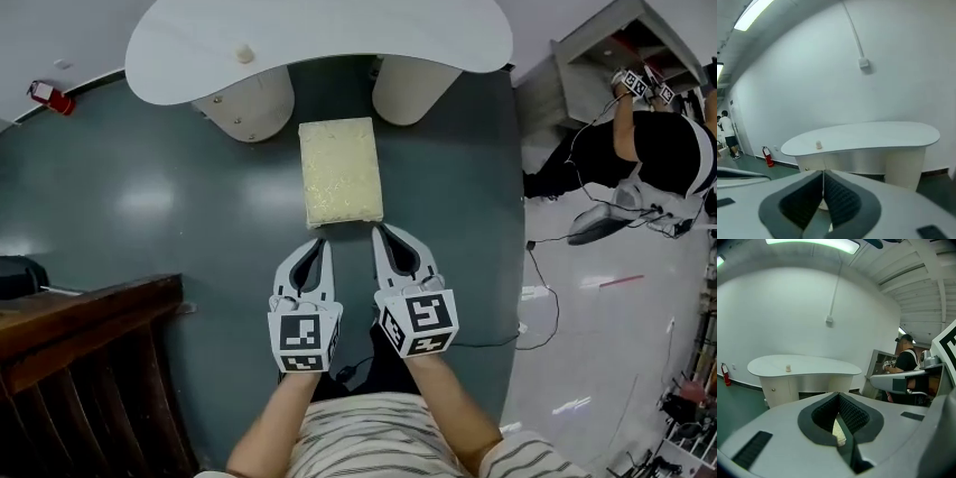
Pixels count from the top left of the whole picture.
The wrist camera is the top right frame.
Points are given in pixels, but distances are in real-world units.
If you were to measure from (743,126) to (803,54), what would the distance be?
252.6 cm

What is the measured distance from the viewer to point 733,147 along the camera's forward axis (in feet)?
7.520

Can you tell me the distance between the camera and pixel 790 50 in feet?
3.575

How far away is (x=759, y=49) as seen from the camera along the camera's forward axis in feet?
4.155

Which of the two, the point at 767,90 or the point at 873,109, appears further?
the point at 767,90

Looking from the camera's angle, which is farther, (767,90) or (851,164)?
(767,90)

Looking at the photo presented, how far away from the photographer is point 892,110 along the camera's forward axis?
0.908 metres

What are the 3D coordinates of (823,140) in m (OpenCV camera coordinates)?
(-0.102, 0.166, 0.770)

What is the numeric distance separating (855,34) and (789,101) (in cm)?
113.7

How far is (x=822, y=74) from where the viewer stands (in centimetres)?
104.4

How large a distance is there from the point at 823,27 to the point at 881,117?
1.175 m

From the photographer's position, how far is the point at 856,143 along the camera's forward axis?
61.2 cm

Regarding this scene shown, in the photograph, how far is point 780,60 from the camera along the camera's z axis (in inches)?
46.15

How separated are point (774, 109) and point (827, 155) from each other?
1253 millimetres

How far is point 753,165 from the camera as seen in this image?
183.9 cm

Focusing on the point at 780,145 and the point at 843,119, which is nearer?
the point at 843,119

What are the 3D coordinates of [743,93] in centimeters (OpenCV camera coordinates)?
(-214.6, -60.9, 171.5)
